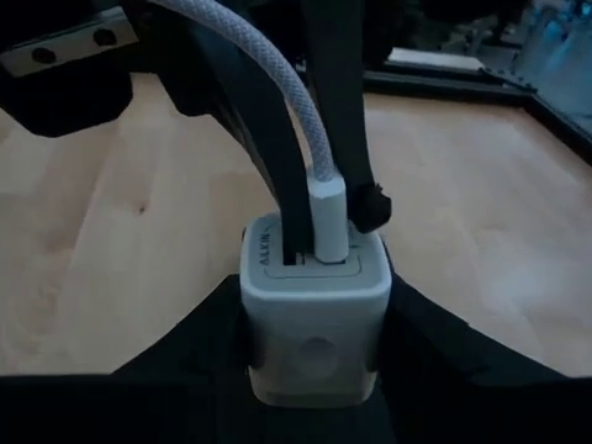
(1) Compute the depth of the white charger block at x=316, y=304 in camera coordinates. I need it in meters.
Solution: The white charger block at x=316, y=304 is at a depth of 0.082 meters.
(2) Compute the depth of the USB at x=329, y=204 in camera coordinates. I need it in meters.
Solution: The USB at x=329, y=204 is at a depth of 0.085 meters.
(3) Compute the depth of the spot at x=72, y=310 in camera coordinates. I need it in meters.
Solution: The spot at x=72, y=310 is at a depth of 0.219 meters.
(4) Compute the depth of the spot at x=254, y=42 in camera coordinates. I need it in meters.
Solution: The spot at x=254, y=42 is at a depth of 0.071 meters.
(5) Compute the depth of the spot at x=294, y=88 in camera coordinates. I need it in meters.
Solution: The spot at x=294, y=88 is at a depth of 0.076 meters.
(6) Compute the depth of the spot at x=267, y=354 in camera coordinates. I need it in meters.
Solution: The spot at x=267, y=354 is at a depth of 0.090 meters.
